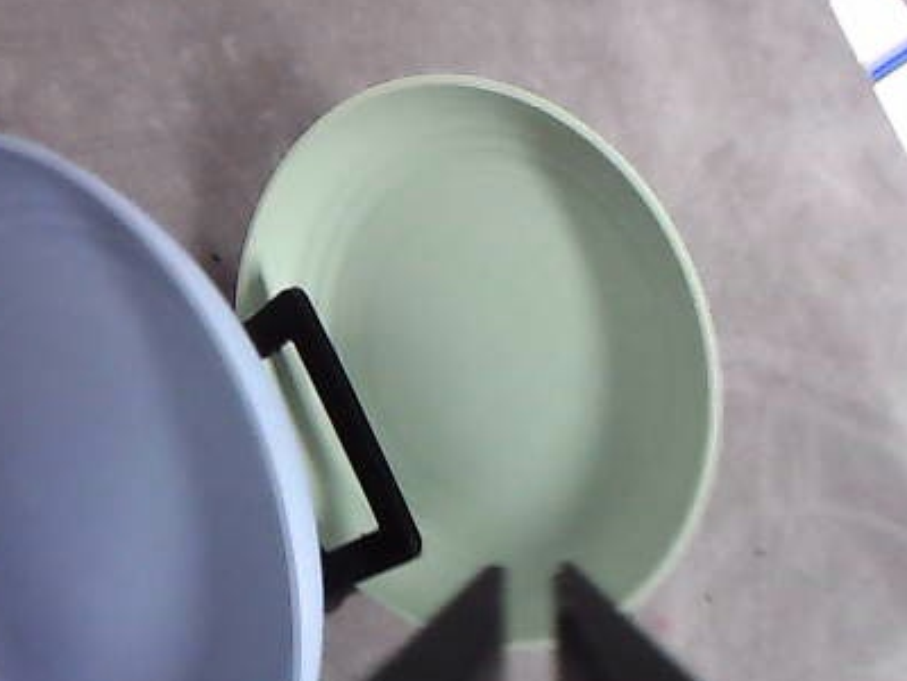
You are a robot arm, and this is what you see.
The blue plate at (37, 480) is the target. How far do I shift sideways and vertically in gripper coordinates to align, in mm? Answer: left 141, down 57
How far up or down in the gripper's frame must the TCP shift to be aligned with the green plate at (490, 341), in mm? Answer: down 41
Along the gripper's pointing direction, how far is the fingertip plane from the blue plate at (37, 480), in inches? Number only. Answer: 6.1
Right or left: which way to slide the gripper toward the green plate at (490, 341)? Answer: left
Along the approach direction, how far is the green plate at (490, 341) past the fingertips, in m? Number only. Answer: 0.236
